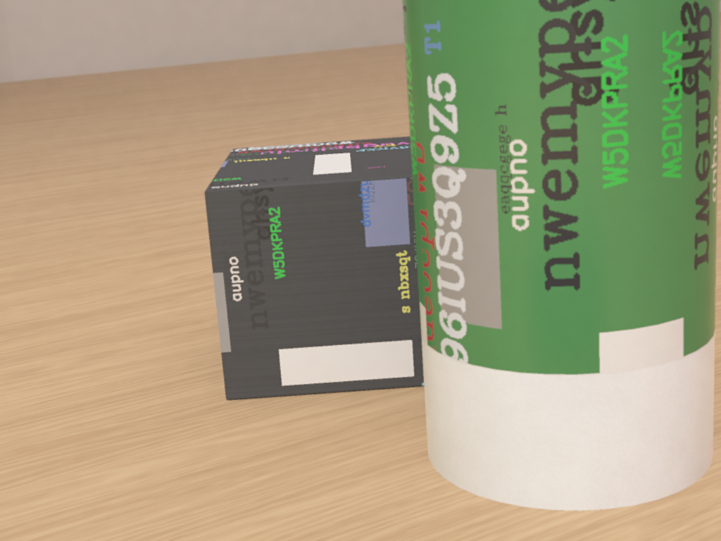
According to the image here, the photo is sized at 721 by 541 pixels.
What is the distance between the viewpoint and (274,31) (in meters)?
2.75

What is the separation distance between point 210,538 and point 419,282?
0.10 metres

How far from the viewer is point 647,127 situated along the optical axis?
0.909ft

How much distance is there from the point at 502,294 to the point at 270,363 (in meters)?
0.13

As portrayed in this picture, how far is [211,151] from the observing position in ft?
3.52

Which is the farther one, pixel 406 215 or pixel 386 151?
pixel 386 151

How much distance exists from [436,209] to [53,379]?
20.8 cm

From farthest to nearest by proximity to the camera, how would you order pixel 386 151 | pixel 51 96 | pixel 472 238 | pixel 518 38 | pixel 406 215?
pixel 51 96
pixel 386 151
pixel 406 215
pixel 472 238
pixel 518 38

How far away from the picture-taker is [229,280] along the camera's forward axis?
390 mm

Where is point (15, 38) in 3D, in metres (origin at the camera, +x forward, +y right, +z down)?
(2.429, -0.771, -0.519)

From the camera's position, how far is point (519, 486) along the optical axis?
0.30m

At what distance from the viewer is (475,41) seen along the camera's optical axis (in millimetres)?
278

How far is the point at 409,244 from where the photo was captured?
0.39 m

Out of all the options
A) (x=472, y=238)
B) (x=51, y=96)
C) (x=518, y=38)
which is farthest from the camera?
(x=51, y=96)

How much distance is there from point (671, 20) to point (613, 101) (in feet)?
0.08

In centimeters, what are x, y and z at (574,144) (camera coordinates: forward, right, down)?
(27.6, 5.4, -3.2)

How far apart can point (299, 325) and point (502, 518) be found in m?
0.12

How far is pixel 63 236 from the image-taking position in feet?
2.35

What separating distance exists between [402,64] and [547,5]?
1.89 metres

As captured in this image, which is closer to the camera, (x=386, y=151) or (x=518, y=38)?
(x=518, y=38)

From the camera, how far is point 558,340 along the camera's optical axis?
289 mm

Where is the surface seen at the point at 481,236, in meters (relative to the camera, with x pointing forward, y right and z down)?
(0.291, 0.032, -0.009)

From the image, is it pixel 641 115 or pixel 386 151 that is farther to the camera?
pixel 386 151
